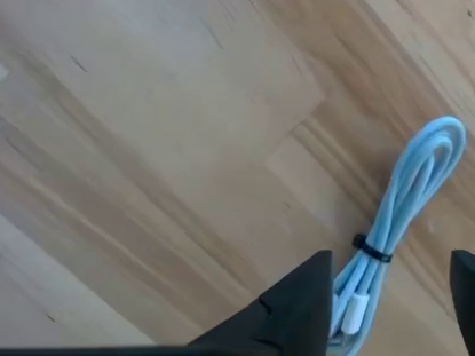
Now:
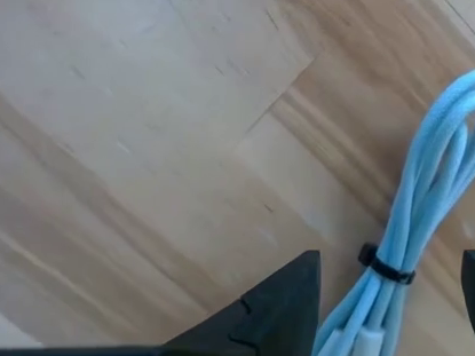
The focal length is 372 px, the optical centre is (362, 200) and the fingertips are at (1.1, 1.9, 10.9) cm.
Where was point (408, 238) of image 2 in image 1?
[389, 231]
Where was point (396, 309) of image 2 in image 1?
[378, 280]
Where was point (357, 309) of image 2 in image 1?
[351, 280]
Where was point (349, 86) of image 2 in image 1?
[351, 117]
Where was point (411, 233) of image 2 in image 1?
[391, 227]
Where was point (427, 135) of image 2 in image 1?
[406, 160]
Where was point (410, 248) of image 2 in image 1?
[390, 238]
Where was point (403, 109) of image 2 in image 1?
[389, 136]
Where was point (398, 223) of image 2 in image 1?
[383, 220]
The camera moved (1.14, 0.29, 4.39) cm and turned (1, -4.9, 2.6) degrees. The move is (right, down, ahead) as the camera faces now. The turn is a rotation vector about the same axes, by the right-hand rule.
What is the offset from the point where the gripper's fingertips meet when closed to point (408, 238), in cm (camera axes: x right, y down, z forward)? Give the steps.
In image 1: (389, 231)
Lens distortion: small
Corrected for the turn = (389, 231) rotated by (-1, 4.9, -2.6) degrees = (423, 236)
Shift in x = 423 − 408 = 15 px
Pixels from centre = 423 − 362 = 61 px
Depth = (focal length × move right − pixels from centre × move ahead) ÷ shift = (372 × 1.14 − 61 × 4.39) ÷ 15 = (424.08 − 267.79) ÷ 15 = 156.29 ÷ 15 = 10.4 cm
Right of the camera = (x − centre x) × depth ÷ focal length = (408 − 362) × 10.4 ÷ 372 = 1.3 cm
Down from the camera = (y − centre y) × depth ÷ focal length = (238 − 200) × 10.4 ÷ 372 = 1.1 cm
From the fingertips = (right, down, depth) − fingertips = (1.3, 1.1, 10.4) − (1.1, 1.9, 10.9) = (0.2, -0.8, -0.5) cm
If I closed now, would that point be between the fingertips? yes
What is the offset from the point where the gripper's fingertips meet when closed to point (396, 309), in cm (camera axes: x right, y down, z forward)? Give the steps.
In image 1: (378, 280)
Lens distortion: small
Corrected for the turn = (378, 280) rotated by (-1, 4.9, -2.6) degrees = (414, 286)
Shift in y = 286 − 309 = -23 px
Pixels from centre = 286 − 200 = 86 px
Depth = (focal length × move down − pixels from centre × move ahead) ÷ shift = (372 × 0.29 − 86 × 4.39) ÷ (-23) = (107.88 − 377.54) ÷ (-23) = -269.66 ÷ (-23) = 11.7 cm
Right of the camera = (x − centre x) × depth ÷ focal length = (396 − 362) × 11.7 ÷ 372 = 1.1 cm
Down from the camera = (y − centre y) × depth ÷ focal length = (309 − 200) × 11.7 ÷ 372 = 3.4 cm
From the fingertips = (right, down, depth) − fingertips = (1.1, 3.4, 11.7) − (1.1, 1.9, 10.9) = (0.0, 1.5, 0.8) cm
If I closed now, would that point be between the fingertips? maybe
